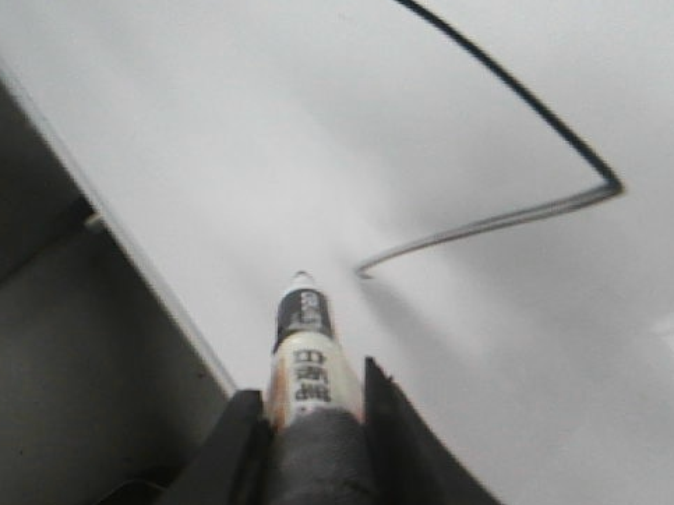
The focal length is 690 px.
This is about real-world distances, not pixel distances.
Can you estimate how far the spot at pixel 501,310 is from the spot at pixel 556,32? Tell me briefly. Roughly 0.080 m.
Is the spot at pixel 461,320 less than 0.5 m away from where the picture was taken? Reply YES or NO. YES
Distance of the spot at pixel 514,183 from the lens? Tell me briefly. Approximately 0.187 m.
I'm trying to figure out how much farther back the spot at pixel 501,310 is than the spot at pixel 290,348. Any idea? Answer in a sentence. It's 0.077 m farther away.
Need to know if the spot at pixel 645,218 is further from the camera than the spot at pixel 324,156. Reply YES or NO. NO
